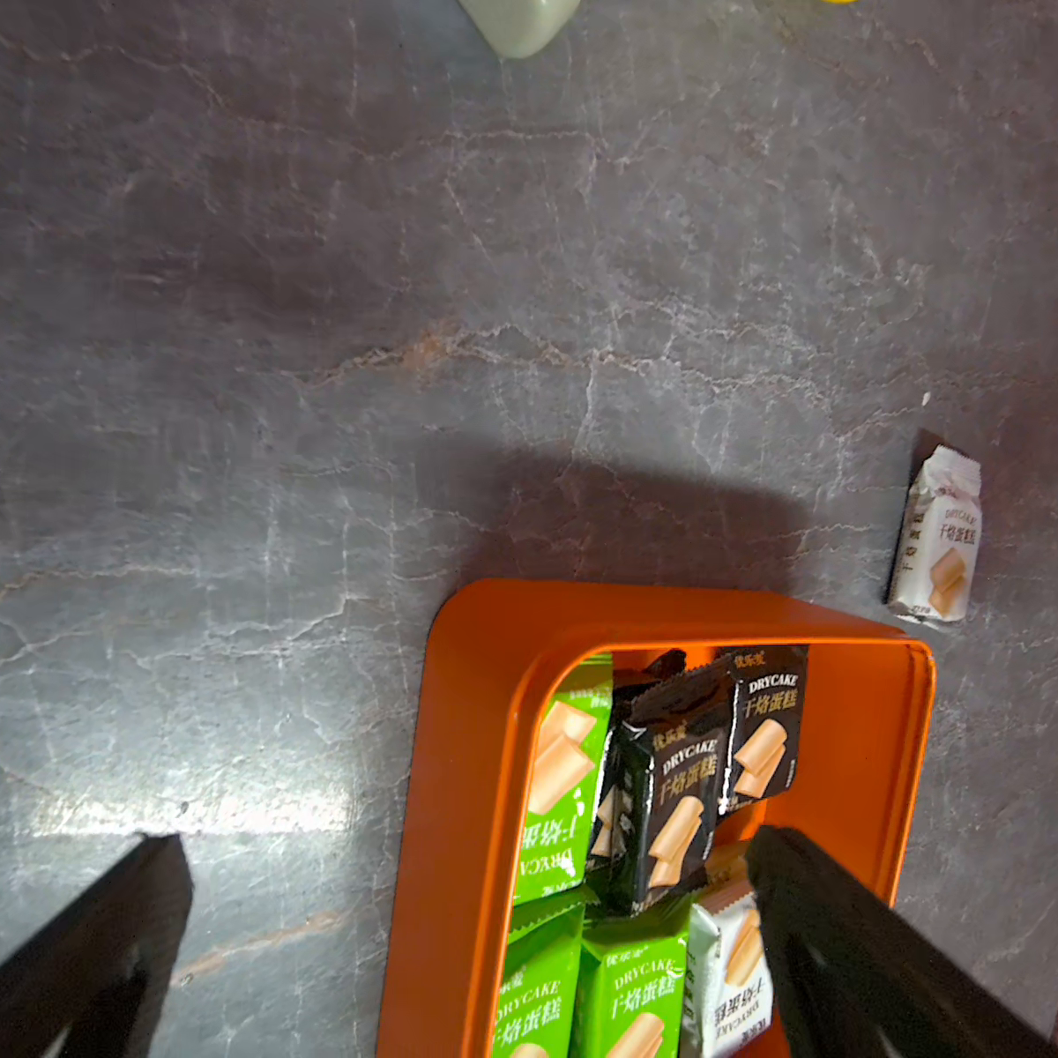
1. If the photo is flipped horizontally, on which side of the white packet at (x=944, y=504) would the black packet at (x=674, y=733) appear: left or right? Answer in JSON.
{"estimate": "right"}
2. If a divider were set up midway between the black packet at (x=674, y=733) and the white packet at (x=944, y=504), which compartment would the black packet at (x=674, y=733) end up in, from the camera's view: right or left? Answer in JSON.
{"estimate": "left"}
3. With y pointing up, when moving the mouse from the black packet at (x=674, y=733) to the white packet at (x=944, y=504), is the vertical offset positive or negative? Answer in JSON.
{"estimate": "positive"}
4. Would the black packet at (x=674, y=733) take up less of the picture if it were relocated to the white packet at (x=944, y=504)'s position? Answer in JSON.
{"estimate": "yes"}
